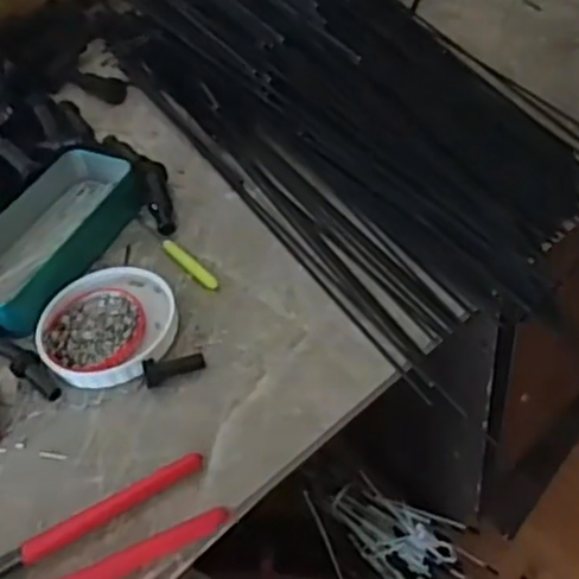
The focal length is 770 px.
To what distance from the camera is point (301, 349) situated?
1.670 feet

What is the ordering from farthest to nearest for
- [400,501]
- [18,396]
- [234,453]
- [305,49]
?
[400,501]
[305,49]
[18,396]
[234,453]

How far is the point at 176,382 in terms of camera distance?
505 millimetres

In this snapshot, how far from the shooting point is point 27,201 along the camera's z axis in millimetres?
611

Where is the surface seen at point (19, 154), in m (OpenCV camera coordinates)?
(-0.226, -0.114, 0.658)

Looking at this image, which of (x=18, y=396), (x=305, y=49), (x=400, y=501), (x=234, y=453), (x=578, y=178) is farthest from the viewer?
(x=400, y=501)

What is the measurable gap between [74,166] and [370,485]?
768 mm

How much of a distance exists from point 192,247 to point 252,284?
0.06 m

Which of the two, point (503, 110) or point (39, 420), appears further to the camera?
point (503, 110)

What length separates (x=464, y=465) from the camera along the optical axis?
3.299ft

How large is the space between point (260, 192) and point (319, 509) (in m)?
0.76

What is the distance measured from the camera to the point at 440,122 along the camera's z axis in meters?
0.59

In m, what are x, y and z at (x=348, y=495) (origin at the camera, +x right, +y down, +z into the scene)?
(0.094, 0.322, 1.231)

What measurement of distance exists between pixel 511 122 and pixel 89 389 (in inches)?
15.07

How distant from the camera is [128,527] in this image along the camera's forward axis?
17.51 inches

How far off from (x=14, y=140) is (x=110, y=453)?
321 millimetres

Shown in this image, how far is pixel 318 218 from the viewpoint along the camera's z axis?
0.59 meters

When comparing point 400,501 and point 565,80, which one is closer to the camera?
point 565,80

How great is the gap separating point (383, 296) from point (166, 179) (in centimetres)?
22.3

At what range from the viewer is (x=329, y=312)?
525 mm

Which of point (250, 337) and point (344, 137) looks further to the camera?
point (344, 137)

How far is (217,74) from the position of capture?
2.285 feet

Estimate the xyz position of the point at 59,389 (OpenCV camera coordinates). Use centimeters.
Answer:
(-14.6, 6.3, 51.2)
